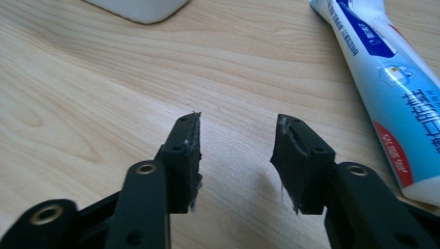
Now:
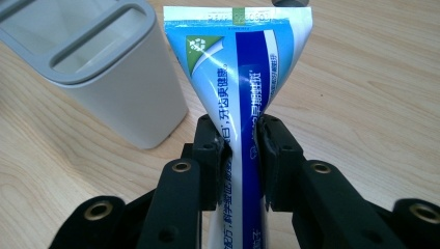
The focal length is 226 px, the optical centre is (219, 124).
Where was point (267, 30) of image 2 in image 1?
out of view
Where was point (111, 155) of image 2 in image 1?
[104, 32]
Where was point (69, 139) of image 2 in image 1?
[46, 23]
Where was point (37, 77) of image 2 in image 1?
out of view
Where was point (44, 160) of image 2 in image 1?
[10, 41]
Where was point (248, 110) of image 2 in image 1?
out of view
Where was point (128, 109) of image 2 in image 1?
out of view
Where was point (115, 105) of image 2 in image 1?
out of view
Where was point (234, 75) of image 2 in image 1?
out of view
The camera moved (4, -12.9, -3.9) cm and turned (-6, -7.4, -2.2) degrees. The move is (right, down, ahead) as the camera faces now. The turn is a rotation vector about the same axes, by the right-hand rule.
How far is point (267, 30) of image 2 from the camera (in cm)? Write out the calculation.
Match in image 1: out of view, so can't triangulate
Depth by eye: about 7.8 cm
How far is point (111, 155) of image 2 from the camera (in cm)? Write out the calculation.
Match in image 1: (104, 32)
Lens distortion: small
Corrected for the turn = (104, 32) rotated by (6, 7.4, 2.2) degrees = (138, 5)
Shift in y = 5 - 155 = -150 px
Pixels from centre = 5 - 124 = -119 px
Depth = (focal length * move down - pixels from centre * move ahead) / shift = (226 * (-12.9) - (-119) * (-3.9)) / (-150) = (-2915.4 - 464.1) / (-150) = -3379.5 / (-150) = 22.5 cm
